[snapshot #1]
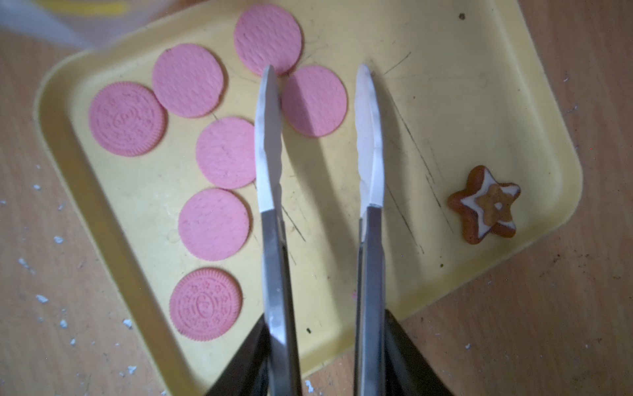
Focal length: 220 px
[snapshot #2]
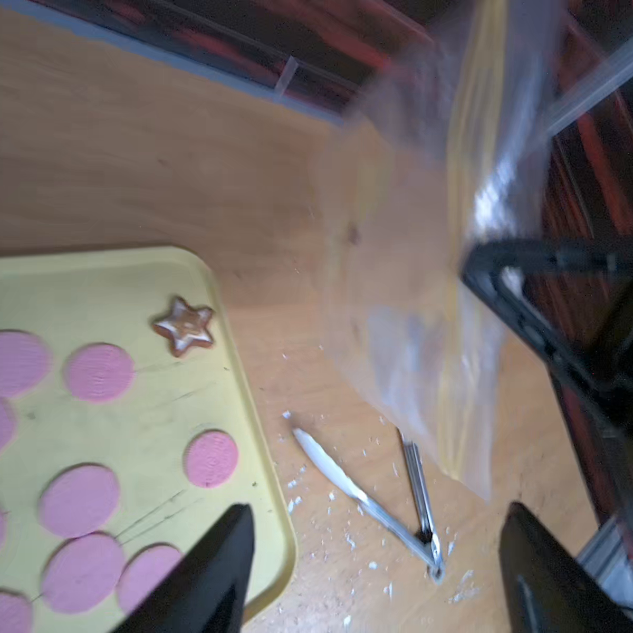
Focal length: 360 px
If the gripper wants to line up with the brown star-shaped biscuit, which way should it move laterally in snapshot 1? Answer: right
